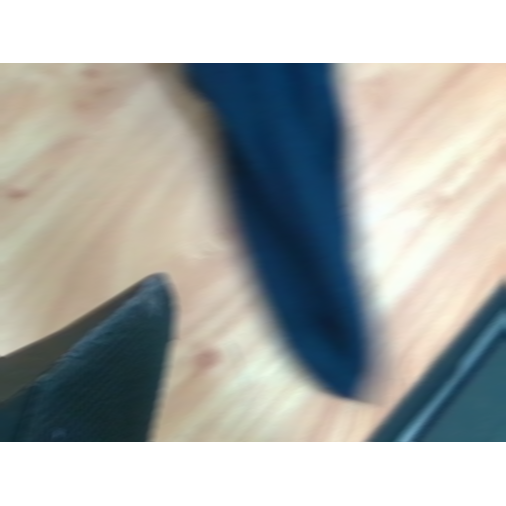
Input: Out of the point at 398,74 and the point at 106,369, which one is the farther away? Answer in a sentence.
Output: Looking at the point at 398,74 and the point at 106,369, the one further back is the point at 398,74.
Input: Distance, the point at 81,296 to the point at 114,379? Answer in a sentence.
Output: As the crow flies, the point at 81,296 to the point at 114,379 is 12.1 in.
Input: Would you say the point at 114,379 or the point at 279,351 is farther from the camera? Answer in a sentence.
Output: Of the point at 114,379 and the point at 279,351, the one with the larger depth is the point at 279,351.
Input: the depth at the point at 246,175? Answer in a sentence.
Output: In camera coordinates, the point at 246,175 has a depth of 17.1 in.
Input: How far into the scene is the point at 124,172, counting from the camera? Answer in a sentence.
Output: The estimated depth of the point at 124,172 from the camera is 16.4 in.
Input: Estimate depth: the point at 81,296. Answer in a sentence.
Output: The point at 81,296 appears at a camera distance of 16.4 in.
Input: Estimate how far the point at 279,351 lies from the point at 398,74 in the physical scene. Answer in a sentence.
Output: Measured point to point, the point at 398,74 and the point at 279,351 are 7.7 in apart.
